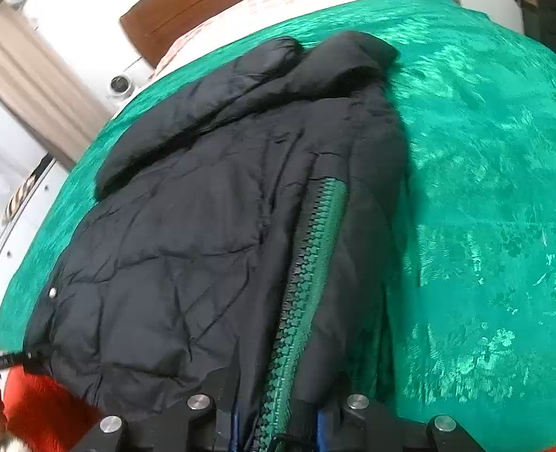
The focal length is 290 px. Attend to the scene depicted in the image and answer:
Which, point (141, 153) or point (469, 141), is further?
point (141, 153)

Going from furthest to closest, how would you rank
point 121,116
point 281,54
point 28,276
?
point 121,116, point 28,276, point 281,54

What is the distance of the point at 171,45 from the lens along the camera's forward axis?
1673mm

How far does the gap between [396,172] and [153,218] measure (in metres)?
0.20

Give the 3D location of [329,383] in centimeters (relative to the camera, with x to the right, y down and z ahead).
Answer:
(1.7, 4.9, 8.0)

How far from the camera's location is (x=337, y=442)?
0.193ft

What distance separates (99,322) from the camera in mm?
218

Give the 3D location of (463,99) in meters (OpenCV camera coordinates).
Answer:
(0.195, -0.143, 0.242)

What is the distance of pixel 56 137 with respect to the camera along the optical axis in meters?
1.76

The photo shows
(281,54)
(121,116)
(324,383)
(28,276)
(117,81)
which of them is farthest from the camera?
(117,81)

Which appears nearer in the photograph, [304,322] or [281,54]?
[304,322]

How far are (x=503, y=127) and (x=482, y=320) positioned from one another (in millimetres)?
188

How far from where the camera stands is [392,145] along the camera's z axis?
19.8cm

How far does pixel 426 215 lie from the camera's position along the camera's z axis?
0.612 feet

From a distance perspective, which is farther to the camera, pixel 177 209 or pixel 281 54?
pixel 281 54

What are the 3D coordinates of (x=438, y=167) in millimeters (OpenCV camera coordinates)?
(128, -51, 206)

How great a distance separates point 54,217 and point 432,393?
1.03 metres

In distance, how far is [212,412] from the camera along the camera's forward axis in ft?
0.22

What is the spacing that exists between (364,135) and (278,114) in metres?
0.13

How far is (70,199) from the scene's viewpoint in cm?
72.8

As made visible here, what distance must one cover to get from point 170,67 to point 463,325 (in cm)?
167.9

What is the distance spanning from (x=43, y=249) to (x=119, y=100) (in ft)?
6.06

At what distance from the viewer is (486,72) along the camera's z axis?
24.9 cm
